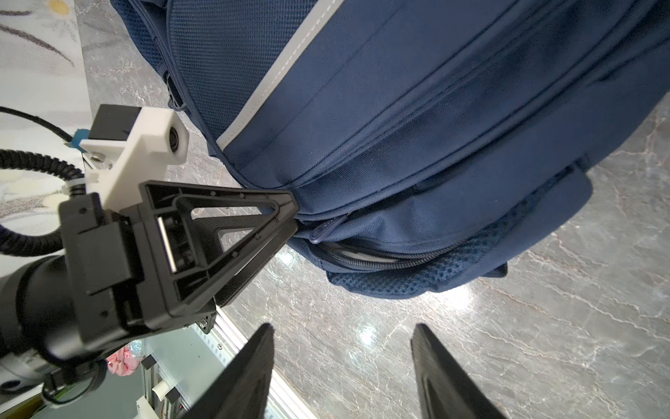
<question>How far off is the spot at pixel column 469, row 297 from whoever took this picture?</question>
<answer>around 16.9 centimeters</answer>
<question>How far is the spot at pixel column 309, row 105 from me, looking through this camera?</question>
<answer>around 13.1 centimeters</answer>
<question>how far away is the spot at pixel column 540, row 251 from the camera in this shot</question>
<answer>around 13.9 centimeters</answer>
